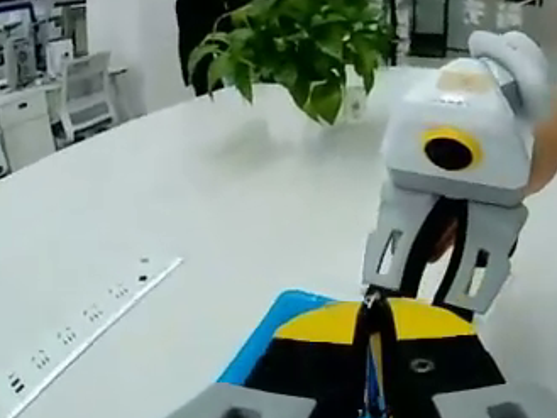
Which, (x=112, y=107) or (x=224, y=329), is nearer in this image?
(x=224, y=329)

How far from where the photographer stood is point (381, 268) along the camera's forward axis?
18.3 cm

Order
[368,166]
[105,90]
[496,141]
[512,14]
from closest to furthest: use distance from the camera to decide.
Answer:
1. [496,141]
2. [368,166]
3. [105,90]
4. [512,14]

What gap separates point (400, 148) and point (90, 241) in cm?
44.0

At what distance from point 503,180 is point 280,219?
0.344m

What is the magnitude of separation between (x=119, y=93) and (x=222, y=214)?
9.247 feet

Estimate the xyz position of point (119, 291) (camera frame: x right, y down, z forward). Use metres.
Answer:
(-0.178, 0.095, 0.360)

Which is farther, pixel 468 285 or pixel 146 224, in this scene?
pixel 146 224

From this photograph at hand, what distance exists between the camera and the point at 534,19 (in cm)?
376.8

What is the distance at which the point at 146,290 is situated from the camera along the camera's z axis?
0.363 meters

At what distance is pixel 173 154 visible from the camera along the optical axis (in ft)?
2.349

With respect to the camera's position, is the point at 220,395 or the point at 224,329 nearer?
the point at 220,395

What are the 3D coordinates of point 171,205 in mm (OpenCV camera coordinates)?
(-162, 0, 525)

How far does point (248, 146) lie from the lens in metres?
0.731

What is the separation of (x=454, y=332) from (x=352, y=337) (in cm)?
2.7

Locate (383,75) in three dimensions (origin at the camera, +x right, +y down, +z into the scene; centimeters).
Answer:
(44.2, -57.5, 141.2)

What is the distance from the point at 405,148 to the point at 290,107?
879 millimetres

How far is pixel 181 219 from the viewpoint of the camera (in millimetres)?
488

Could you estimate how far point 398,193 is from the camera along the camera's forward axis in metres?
0.193

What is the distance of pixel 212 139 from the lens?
792 millimetres

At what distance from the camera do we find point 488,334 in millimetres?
255

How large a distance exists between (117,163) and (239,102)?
1.697 feet

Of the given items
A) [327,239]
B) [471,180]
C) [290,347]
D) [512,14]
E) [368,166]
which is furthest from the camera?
[512,14]
